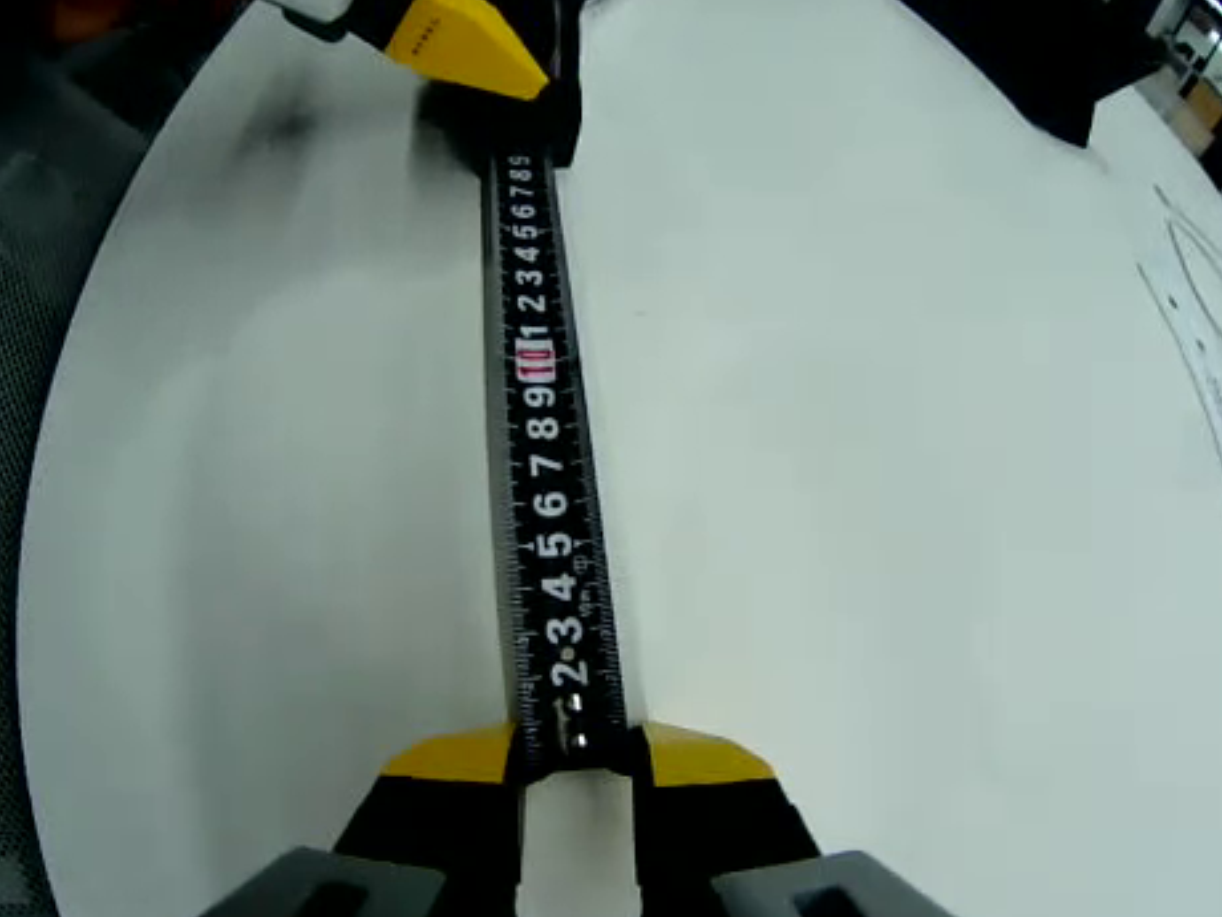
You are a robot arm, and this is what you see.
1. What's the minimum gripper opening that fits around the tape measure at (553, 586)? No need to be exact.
23 millimeters
